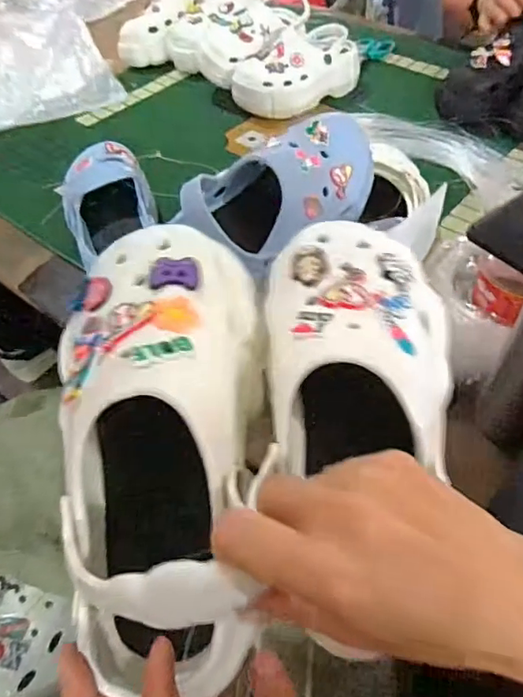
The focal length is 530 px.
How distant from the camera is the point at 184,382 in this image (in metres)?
0.257

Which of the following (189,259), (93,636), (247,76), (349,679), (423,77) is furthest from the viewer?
(423,77)

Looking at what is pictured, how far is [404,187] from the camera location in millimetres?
636

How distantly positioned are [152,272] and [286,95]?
28.94 inches

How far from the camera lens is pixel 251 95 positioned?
92.6cm

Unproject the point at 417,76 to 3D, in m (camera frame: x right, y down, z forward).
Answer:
(0.315, -0.539, 1.062)

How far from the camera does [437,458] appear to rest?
267 millimetres

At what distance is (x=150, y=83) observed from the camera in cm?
106.6

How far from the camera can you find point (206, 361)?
0.275m

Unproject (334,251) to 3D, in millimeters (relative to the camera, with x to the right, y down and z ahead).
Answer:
(47, -60, 332)

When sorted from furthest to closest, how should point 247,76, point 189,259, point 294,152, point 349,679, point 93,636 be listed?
point 247,76 > point 294,152 > point 349,679 > point 189,259 > point 93,636

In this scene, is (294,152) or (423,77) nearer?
(294,152)

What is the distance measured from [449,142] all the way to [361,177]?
355mm

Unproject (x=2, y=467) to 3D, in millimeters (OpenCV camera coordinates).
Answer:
(-250, 119, 553)

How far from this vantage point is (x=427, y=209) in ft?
1.644

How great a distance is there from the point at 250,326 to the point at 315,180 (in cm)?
25.5

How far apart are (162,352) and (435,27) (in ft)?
6.551

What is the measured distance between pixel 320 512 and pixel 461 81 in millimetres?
903

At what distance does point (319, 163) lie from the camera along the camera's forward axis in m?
0.529

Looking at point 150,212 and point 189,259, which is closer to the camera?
point 189,259

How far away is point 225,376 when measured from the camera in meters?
0.282

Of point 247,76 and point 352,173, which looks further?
point 247,76

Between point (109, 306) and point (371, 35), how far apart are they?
1038mm
